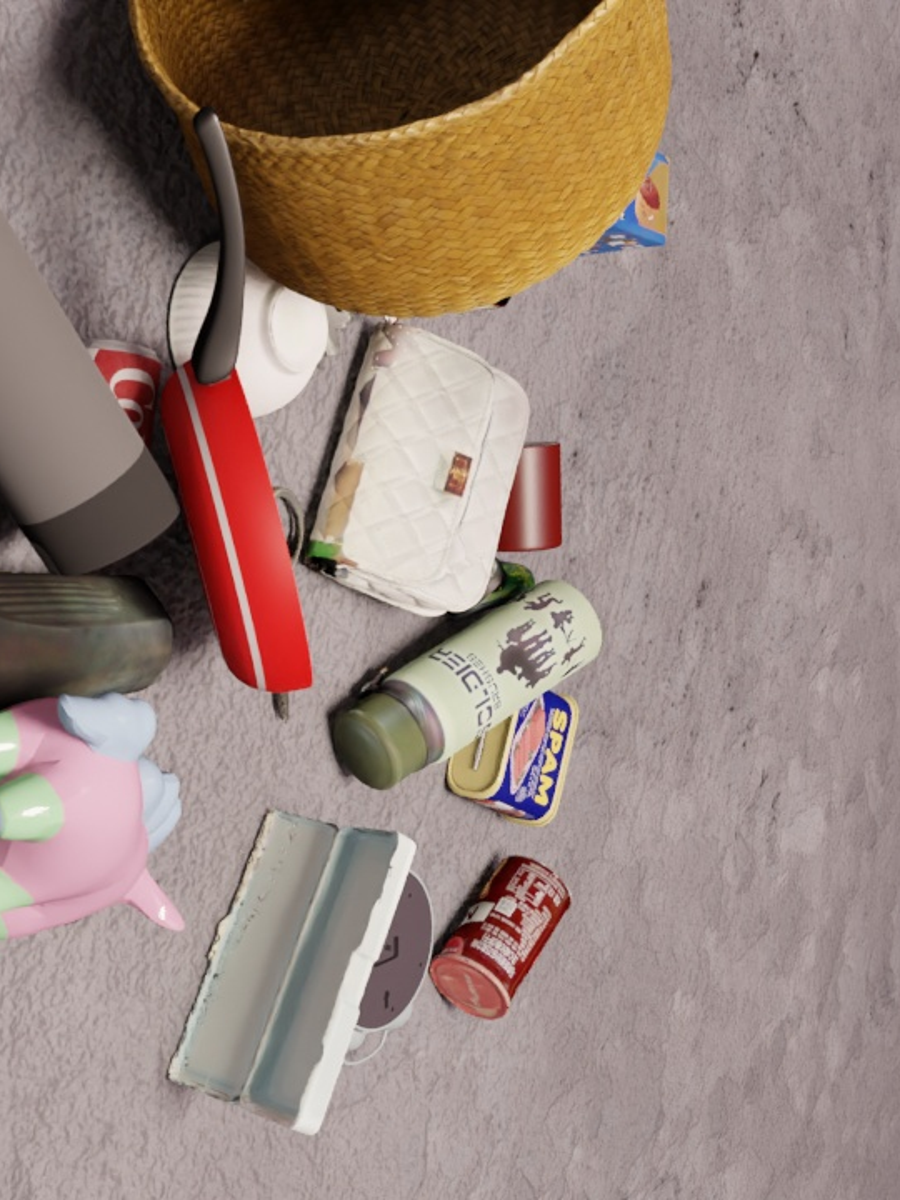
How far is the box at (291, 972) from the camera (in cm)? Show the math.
Edge pixels: (342, 826), (244, 1106)
Real size across the view: about 19.5 cm
Apparent size = sqrt((342 - 244)^2 + (1106 - 826)^2) = 297 px
Focal length: about 1530 px
Distance from the camera = focal length * real size / apparent size = 1530 * 19.5 / 297 = 100.5 cm
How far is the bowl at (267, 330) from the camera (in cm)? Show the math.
Edge pixels: (171, 288), (313, 376)
Real size across the view: about 10.9 cm
Apparent size = sqrt((313 - 171)^2 + (376 - 288)^2) = 167 px
Distance from the camera = focal length * real size / apparent size = 1530 * 10.9 / 167 = 99.9 cm
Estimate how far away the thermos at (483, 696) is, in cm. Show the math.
Edge pixels: (339, 765), (592, 605)
Real size across the view: about 22.8 cm
Apparent size = sqrt((592 - 339)^2 + (765 - 605)^2) = 299 px
Distance from the camera = focal length * real size / apparent size = 1530 * 22.8 / 299 = 116.7 cm
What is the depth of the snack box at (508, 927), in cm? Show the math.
Edge pixels: (541, 863), (456, 1008)
Real size across the view: about 13.8 cm
Apparent size = sqrt((541 - 456)^2 + (1008 - 863)^2) = 168 px
Distance from the camera = focal length * real size / apparent size = 1530 * 13.8 / 168 = 125.7 cm
